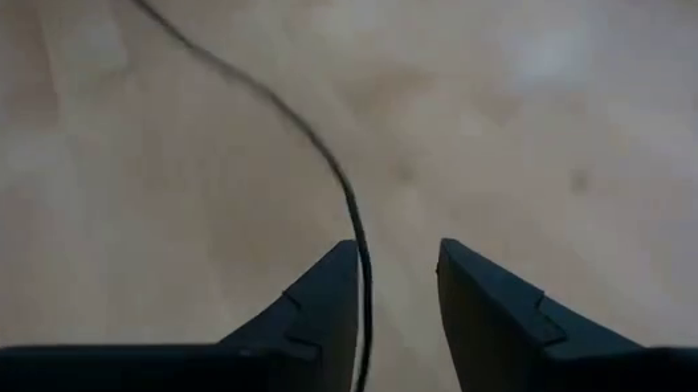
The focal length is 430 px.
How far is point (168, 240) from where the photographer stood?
0.178 metres

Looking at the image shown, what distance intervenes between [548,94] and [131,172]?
0.648ft

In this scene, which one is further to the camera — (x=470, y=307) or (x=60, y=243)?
(x=60, y=243)

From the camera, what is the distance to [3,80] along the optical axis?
258 millimetres

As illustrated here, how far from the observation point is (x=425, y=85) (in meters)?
0.210

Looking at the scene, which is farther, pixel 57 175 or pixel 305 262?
pixel 57 175

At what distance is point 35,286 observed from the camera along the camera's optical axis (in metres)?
0.173

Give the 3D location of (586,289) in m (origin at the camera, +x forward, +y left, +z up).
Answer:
(0.144, -0.080, -0.032)

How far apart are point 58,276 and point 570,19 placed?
272 millimetres

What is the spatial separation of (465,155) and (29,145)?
0.217m

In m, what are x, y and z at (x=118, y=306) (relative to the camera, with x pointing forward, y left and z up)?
(0.164, 0.086, -0.041)

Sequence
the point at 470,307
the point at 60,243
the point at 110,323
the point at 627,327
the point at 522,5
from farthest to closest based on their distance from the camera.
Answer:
the point at 522,5 > the point at 60,243 > the point at 110,323 > the point at 627,327 > the point at 470,307

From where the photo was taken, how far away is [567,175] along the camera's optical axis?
171 mm

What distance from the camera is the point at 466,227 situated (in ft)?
0.536

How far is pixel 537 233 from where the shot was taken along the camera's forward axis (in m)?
0.158

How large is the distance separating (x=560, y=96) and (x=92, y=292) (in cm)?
21.6

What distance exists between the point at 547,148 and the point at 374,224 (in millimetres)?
81

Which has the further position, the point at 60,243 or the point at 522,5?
the point at 522,5

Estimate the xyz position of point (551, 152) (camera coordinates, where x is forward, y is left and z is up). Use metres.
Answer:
(0.178, -0.085, 0.018)

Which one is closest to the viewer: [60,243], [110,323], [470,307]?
[470,307]

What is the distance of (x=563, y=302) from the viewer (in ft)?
0.469

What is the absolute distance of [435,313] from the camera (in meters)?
0.147
